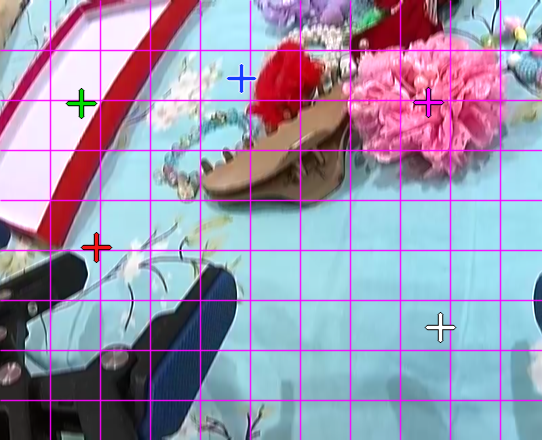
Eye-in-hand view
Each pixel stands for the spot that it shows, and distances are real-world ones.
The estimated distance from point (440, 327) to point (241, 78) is 23.7 cm.
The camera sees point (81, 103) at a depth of 39.1 cm.
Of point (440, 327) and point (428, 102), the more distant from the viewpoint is point (428, 102).
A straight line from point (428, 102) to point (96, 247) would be 23.8 cm long.
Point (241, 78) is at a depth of 31.3 cm.
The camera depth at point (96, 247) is 28.3 cm.
